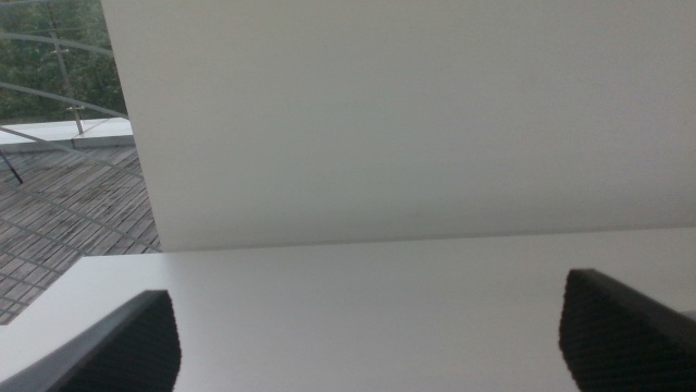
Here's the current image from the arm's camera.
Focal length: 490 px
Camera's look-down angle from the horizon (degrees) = 22
